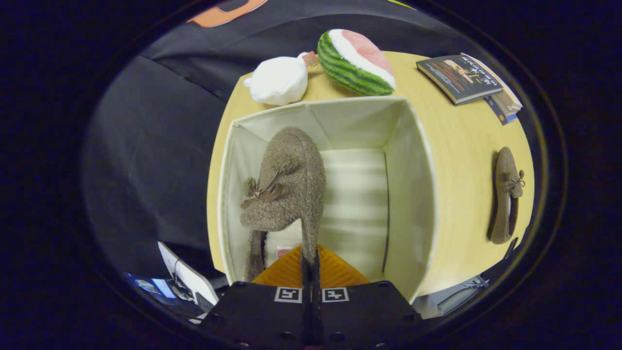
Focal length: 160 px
Q: Distance of the open storage box located at [413, 160] from camera < 290 mm?
Options: No | Yes
A: Yes
Q: Which one is more distant from the lens: the spot at pixel [218, 271] or the spot at pixel [248, 168]?
Options: the spot at pixel [248, 168] | the spot at pixel [218, 271]
A: the spot at pixel [218, 271]
Q: Estimate the distance between the camera and the spot at pixel [236, 115].
Options: 398 mm | 139 mm | 235 mm
A: 398 mm
Q: What distance separates the spot at pixel [356, 134] from the camera?
Options: 332 mm | 202 mm | 123 mm | 545 mm
A: 202 mm
Q: What's the camera's distance to the spot at pixel [388, 107]?
Options: 71 mm | 124 mm
A: 124 mm
Q: Tell me how far into the scene the spot at pixel [273, 81] sits, measured from the camera.
Options: 65 mm | 129 mm | 33 mm | 256 mm
A: 256 mm
Q: Let me check the distance from the open storage box located at [413, 160] to the spot at pixel [388, 107].
Options: 234 mm | 63 mm | 98 mm | 151 mm
A: 63 mm
Q: i need the depth for the spot at pixel [205, 189]
Options: 747 mm | 2032 mm | 1232 mm
A: 747 mm
